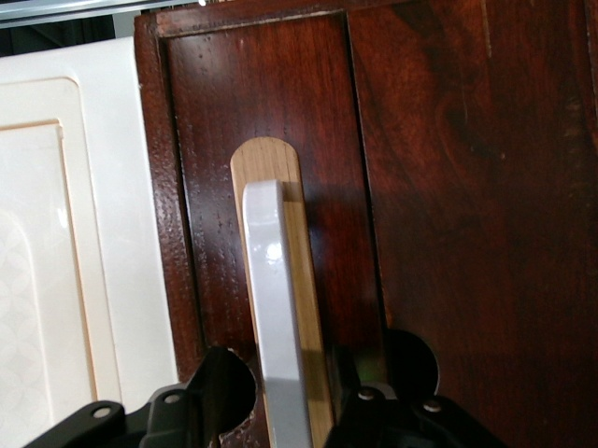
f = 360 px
- farther from camera (the pale wood strip located at (306, 280) vs point (267, 268)): pale wood strip located at (306, 280)
- straight-line distance the pale wood strip located at (306, 280) to the white bar handle located at (270, 280) (inches): 1.1
- the white bar handle located at (270, 280) depth from viewpoint (inches): 5.0
- viewer distance to point (36, 274) (inches): 6.7
- point (222, 139) camera depth (inches): 6.2
- point (320, 47) to point (267, 268) straight line (inches): 3.8
